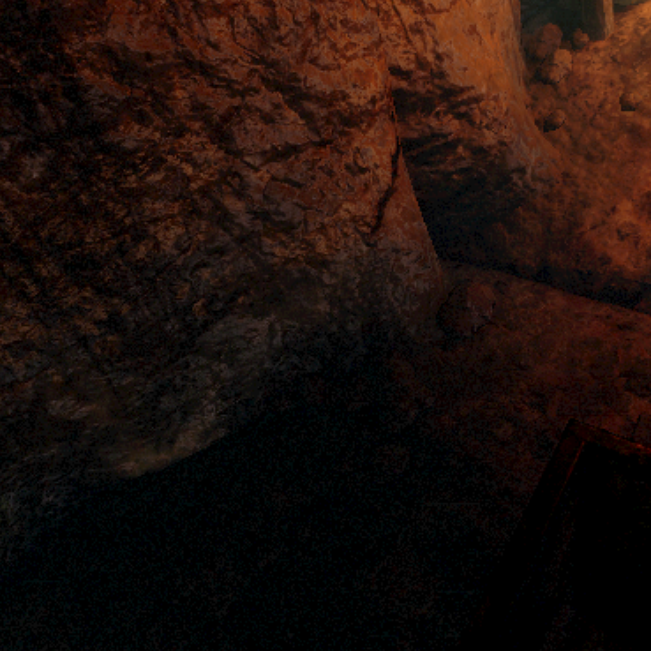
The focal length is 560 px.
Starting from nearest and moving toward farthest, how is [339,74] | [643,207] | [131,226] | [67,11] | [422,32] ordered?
[67,11] → [131,226] → [339,74] → [422,32] → [643,207]

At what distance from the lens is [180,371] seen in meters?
3.29

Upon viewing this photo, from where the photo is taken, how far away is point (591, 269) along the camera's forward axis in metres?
3.88

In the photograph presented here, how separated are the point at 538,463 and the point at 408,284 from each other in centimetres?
134

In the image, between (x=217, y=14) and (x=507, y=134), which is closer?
(x=217, y=14)

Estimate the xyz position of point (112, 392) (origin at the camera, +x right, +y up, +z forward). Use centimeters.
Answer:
(-105, -32, 311)

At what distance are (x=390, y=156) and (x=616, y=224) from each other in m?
1.84

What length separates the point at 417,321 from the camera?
12.0ft

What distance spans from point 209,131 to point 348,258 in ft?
3.55

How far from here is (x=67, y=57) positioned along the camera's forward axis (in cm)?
227

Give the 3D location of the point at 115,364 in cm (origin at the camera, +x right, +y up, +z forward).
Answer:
(-102, -17, 305)

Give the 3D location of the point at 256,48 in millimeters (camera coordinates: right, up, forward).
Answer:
(-334, 1384, 2758)

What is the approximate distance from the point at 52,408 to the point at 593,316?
124 inches

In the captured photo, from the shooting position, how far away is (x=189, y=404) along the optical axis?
3.43 metres

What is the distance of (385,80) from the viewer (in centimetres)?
333

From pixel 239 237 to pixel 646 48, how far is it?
4.29 meters

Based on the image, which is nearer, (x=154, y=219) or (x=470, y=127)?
(x=154, y=219)

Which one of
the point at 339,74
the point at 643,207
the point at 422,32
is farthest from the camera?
the point at 643,207

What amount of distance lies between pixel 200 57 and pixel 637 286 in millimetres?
3125

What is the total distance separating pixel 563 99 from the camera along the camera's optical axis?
481cm

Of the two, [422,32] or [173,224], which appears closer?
[173,224]

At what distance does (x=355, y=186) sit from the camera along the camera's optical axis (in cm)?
336

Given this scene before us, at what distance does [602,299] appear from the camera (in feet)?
12.6
